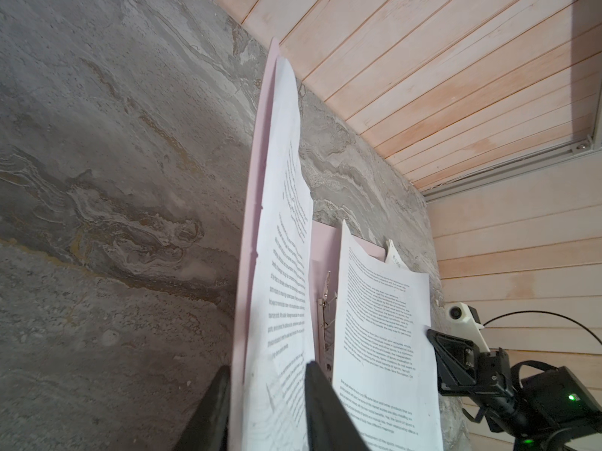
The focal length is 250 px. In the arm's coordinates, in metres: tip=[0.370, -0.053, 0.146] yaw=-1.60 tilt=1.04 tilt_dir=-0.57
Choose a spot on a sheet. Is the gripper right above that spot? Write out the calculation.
Sheet: at (385, 365)
Where the gripper would land: (257, 377)
Offset right in the image ≈ 0.329 m
Offset up in the image ≈ -0.025 m (measured parallel to the ground, though from here the point appears above the landing spot)
Image right, in the arm's axes = (cos(yaw), sin(yaw)) = (cos(-1.60), sin(-1.60)) = (-0.029, -1.000)
Image up, in the arm's axes = (-sin(yaw), cos(yaw)) = (1.000, -0.029)
Move = offset right × image right + offset up × image up = 0.329 × (-0.029, -1.000) + (-0.025) × (1.000, -0.029) = (-0.035, -0.328) m
Goal = tip + move = (0.370, -0.053) + (-0.035, -0.328) = (0.335, -0.381) m
Distance to move = √((-0.035)² + (-0.328)²) = 0.330 m
Lined up (within 0.02 m)? 0.330 ≥ 0.02, so no
